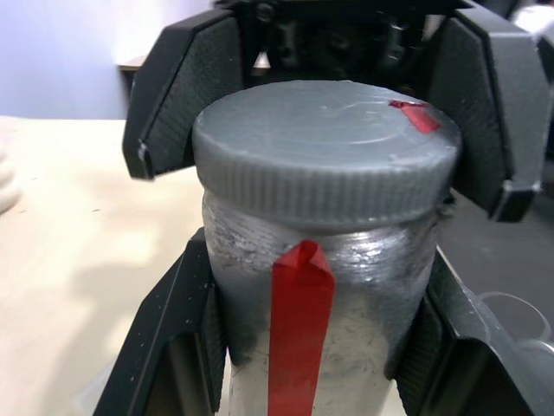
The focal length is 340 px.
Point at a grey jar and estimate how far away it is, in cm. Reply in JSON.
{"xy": [363, 294], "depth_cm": 5.6}
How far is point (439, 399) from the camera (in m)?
0.06
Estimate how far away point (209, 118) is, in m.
0.06
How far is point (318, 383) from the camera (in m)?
0.07
